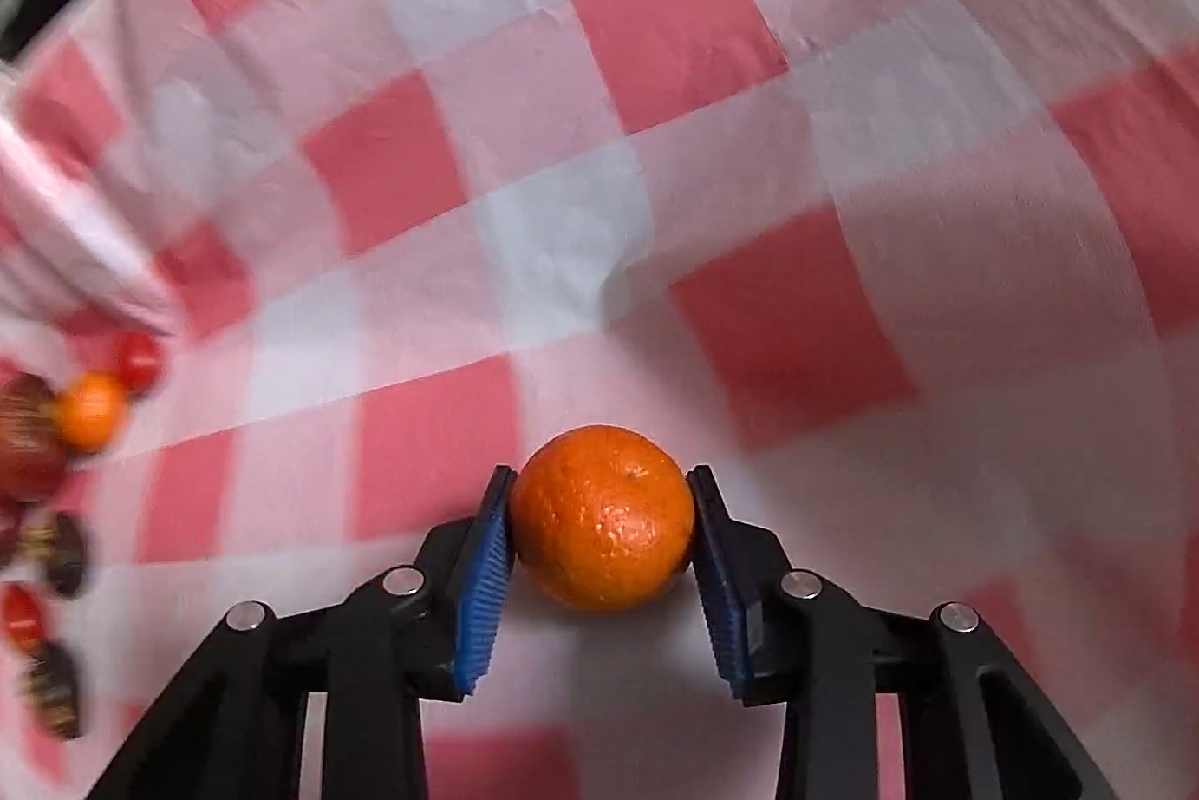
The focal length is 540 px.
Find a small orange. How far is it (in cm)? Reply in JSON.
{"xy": [602, 516], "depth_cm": 9.3}
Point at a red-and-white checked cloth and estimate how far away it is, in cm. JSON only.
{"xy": [685, 35], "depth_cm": 14.8}
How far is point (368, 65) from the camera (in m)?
0.153
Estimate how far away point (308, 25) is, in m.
0.135
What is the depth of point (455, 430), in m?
0.155
